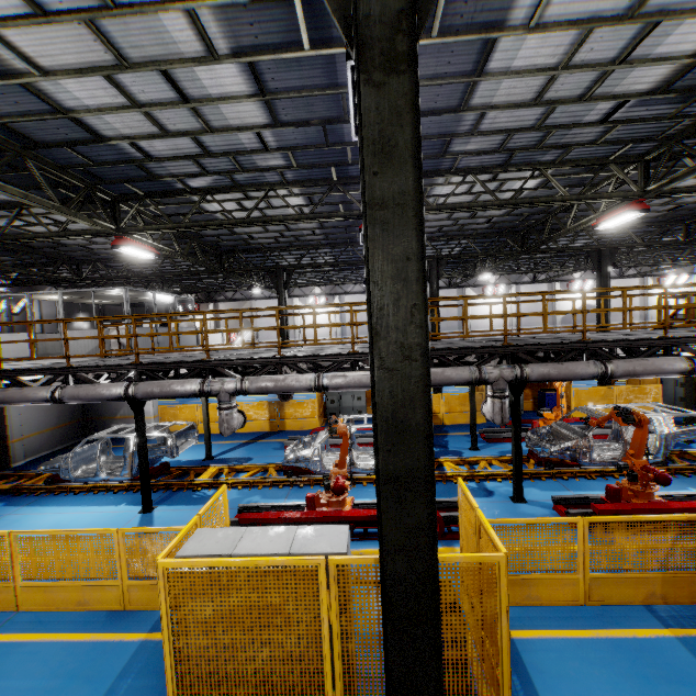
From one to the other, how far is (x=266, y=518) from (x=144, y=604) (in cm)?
258

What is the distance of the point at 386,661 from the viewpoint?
271cm

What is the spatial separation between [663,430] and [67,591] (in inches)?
584

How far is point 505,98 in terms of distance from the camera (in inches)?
271

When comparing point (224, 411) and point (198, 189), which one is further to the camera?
point (198, 189)

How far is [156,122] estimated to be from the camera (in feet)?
23.1

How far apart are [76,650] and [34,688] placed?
600mm

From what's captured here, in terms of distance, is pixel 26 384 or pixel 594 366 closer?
pixel 594 366

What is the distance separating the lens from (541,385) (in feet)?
60.6

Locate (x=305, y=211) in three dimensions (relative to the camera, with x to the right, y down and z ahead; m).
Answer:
(-1.54, -4.97, 12.83)

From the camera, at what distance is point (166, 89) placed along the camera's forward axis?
617 cm

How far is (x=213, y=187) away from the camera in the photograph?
10.3m

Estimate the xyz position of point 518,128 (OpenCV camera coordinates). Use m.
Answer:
(3.88, -4.97, 7.99)

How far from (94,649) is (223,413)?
15.5 ft

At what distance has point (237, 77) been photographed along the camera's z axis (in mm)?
5965

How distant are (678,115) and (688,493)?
879cm

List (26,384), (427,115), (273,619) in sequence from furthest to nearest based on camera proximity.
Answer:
(26,384), (427,115), (273,619)

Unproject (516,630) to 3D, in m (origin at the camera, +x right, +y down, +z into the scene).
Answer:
(2.63, 4.42, 5.47)

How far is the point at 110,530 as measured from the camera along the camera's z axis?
625cm

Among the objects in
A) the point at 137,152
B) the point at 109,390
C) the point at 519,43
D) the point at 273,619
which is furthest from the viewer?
the point at 109,390

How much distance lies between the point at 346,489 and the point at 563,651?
4655 mm

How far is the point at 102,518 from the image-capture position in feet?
31.7

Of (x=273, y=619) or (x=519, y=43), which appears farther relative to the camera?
(x=519, y=43)
